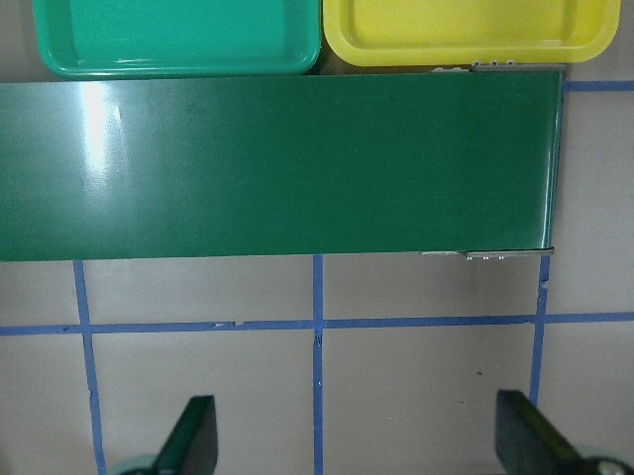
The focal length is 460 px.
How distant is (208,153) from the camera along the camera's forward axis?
0.388 m

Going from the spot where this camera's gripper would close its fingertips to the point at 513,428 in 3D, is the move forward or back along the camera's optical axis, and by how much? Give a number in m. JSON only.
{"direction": "back", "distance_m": 0.028}

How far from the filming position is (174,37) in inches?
16.95

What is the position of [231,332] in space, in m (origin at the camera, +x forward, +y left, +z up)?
(0.493, 0.094, -0.102)

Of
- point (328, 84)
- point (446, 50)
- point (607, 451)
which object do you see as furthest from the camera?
point (607, 451)

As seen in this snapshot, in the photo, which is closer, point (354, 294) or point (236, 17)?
point (236, 17)

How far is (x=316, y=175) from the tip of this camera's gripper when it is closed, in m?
0.256

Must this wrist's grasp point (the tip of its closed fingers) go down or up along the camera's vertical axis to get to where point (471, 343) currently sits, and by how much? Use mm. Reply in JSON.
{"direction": "down", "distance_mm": 58}

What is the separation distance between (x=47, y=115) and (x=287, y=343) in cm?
31.1

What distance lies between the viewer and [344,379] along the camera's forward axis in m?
0.506

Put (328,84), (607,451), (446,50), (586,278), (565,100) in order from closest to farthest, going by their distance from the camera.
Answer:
(328,84)
(446,50)
(565,100)
(586,278)
(607,451)

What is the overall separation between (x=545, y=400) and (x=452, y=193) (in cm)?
29.0

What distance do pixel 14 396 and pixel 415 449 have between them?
0.452 m

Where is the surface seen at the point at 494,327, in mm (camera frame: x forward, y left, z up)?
(497, -190, -97)

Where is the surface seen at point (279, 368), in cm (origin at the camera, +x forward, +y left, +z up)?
(50.3, 4.3, -14.3)

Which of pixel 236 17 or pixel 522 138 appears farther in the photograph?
pixel 236 17

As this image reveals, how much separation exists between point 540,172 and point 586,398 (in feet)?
0.954

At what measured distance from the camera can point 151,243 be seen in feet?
1.309

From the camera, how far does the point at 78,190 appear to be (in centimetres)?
39.1

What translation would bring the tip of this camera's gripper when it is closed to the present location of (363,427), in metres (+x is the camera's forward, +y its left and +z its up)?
(0.359, -0.038, -0.157)

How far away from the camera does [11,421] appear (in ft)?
1.676

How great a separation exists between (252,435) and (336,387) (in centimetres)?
11.1

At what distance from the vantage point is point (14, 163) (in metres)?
0.385

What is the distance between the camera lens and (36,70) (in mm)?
435

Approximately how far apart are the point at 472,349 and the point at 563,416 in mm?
139

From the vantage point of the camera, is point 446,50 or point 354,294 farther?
point 354,294

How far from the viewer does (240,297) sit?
485mm
